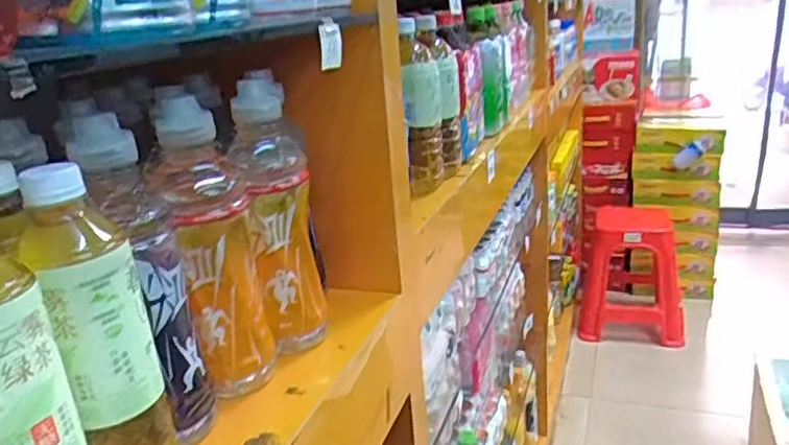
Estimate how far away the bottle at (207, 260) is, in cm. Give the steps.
Edges: (168, 91), (260, 387)
Real size ≈ 23.0 cm
Size in pixels = √((260 − 168)² + (387 − 91)²) = 310 px
Focal length ≈ 650 px
Depth = focal length × real size ÷ size in pixels = 650 × 23.0 ÷ 310 = 48.2 cm
